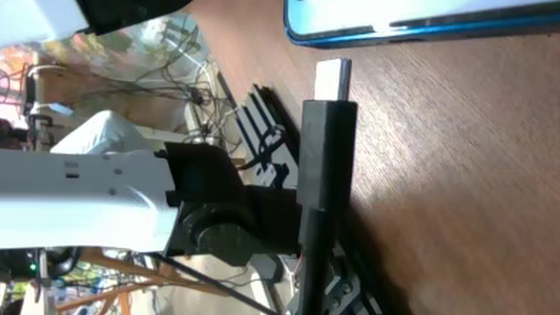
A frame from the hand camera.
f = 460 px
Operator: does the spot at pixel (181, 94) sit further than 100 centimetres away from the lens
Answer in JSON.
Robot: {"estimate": true}
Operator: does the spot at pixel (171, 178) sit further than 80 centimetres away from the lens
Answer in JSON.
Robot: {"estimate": false}
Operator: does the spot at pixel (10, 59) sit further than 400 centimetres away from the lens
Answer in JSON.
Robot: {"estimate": false}
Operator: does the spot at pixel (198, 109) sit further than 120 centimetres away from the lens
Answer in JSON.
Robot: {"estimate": true}
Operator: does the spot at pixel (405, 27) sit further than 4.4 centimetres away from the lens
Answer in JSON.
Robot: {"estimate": true}
